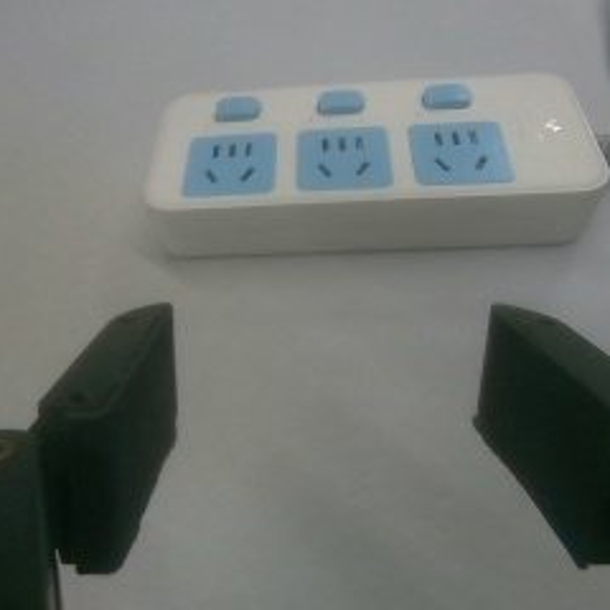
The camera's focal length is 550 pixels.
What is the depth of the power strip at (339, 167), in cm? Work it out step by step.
True size ≈ 16.4 cm
Endpoints: (150, 177), (602, 155)
Size in the image = √((602 − 150)² + (177 − 155)²) = 453 px
Distance from the camera = focal length × true size ÷ size in the image = 550 × 16.4 ÷ 453 = 19.9 cm
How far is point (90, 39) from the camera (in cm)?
32.8
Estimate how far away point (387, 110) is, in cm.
22.0
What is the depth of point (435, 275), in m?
0.207
